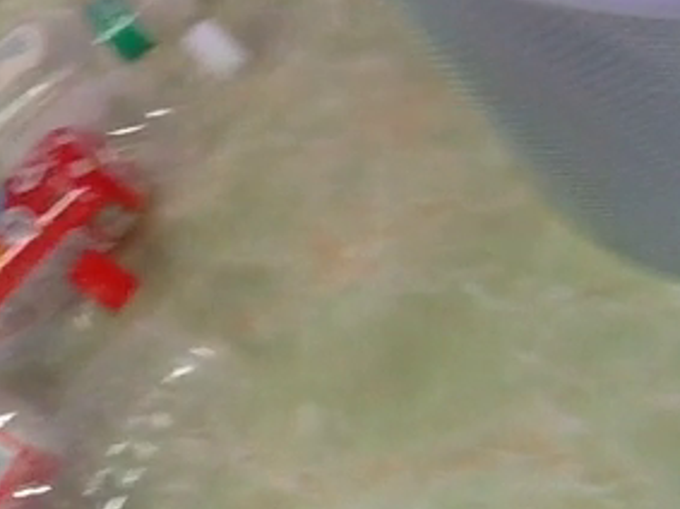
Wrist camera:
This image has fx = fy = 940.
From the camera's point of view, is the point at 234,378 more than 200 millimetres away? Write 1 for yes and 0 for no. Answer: 1
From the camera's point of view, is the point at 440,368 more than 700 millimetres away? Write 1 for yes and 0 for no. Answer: 0
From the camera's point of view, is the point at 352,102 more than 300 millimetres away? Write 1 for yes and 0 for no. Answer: 1
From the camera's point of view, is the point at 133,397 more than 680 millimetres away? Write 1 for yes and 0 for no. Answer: 0
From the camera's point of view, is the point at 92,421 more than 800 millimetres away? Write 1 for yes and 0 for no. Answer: 0
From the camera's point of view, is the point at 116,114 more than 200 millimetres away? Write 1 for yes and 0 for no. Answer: 1
